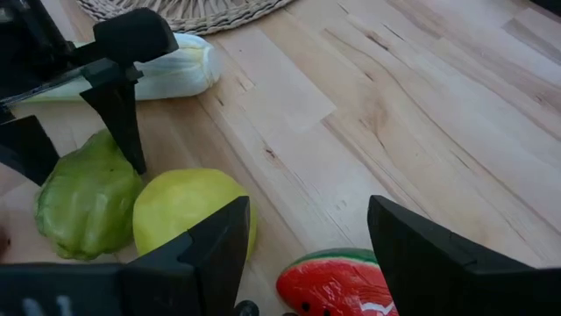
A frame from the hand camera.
EE-frame vertical error the green rind at pixel x=363, y=255 = down 6 centimeters
Wrist image vertical direction from the gripper's centerline for the watermelon slice at pixel x=331, y=284 = down
fingertip approach distance the round yellow-green fruit at pixel x=188, y=193 = 5 centimeters
the green rind at pixel x=363, y=255 approach-axis distance ahead of gripper = 4 centimeters
